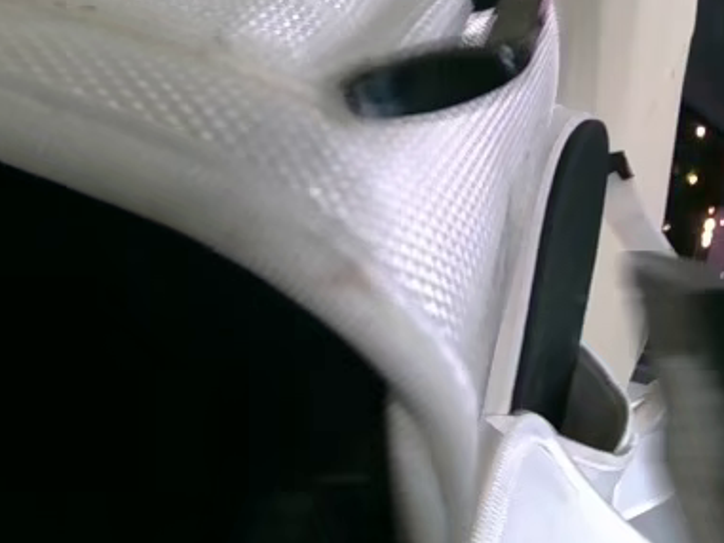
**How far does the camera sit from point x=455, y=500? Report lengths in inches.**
3.1

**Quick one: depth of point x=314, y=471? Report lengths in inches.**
2.9

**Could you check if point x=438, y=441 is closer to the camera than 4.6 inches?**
yes

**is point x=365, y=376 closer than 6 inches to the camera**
yes

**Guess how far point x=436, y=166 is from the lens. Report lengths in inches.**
2.9

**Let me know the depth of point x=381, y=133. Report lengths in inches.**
2.8

